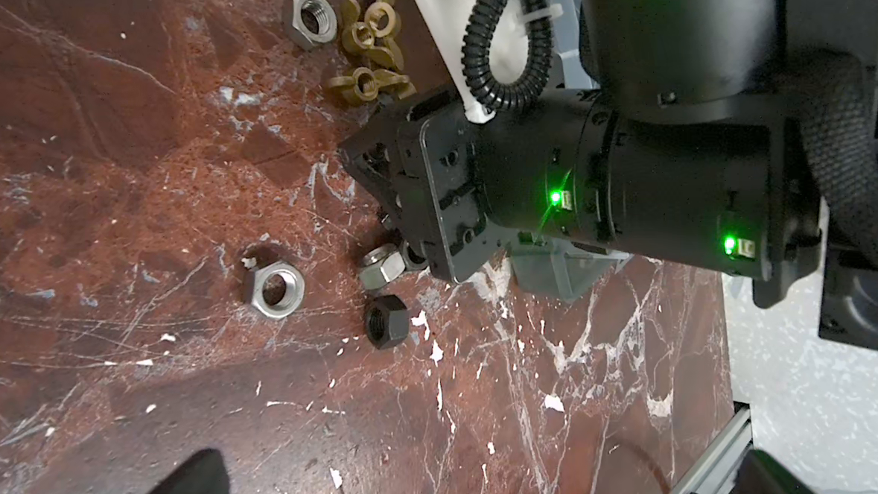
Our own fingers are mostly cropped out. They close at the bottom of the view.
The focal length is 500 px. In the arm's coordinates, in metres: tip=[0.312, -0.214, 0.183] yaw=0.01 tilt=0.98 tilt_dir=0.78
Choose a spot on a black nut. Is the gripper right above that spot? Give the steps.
Black nut: at (386, 320)
Going straight down, the gripper lands at: (179, 372)
Gap right in the picture ≈ 0.087 m
Gap up in the picture ≈ 0.015 m
Picture right, in the arm's axes = (cos(yaw), sin(yaw)) = (cos(0.01), sin(0.01)) = (1.000, 0.010)
Picture up, in the arm's axes = (-sin(yaw), cos(yaw)) = (-0.010, 1.000)
Move = gap right * picture right + gap up * picture up = 0.087 * (1.000, 0.010) + 0.015 * (-0.010, 1.000) = (0.087, 0.016) m
New position = tip + move = (0.312, -0.214) + (0.087, 0.016) = (0.399, -0.198) m
Length of the move = sqrt(0.087^2 + 0.016^2) = 0.088 m
Lined up (within 0.02 m)? 0.088 >= 0.02, so no
